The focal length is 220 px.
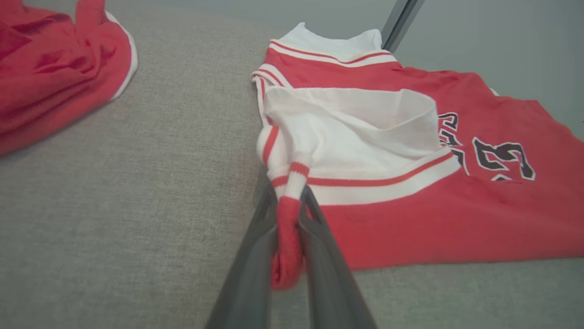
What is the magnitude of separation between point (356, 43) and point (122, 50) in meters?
0.243

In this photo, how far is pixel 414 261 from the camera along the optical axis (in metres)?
0.137

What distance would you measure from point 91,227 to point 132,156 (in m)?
0.044

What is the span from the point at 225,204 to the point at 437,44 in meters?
0.753

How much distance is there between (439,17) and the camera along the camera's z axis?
1.801ft

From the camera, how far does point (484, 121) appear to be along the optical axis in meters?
0.235

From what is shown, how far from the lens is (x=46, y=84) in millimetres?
112

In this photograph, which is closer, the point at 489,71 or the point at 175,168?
the point at 175,168

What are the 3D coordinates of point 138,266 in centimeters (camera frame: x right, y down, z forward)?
(-7.2, 4.3, 10.1)

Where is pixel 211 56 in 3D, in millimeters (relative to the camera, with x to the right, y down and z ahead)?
(-75, -109, 202)

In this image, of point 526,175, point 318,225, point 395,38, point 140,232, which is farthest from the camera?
point 395,38

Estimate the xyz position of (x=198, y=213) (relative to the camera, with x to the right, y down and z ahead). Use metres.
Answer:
(-0.051, 0.021, 0.120)

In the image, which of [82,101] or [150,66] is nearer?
[82,101]

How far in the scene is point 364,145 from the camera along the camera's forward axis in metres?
0.140

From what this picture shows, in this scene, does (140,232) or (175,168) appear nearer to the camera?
(140,232)

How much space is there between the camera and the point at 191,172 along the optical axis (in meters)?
0.131

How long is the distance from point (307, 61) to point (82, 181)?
0.661 feet

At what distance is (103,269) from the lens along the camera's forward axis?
9.7cm

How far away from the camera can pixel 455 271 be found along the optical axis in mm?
143

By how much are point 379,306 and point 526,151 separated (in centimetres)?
24.4

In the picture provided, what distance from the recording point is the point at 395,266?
5.31 inches

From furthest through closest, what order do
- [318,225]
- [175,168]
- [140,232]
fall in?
[175,168] → [140,232] → [318,225]
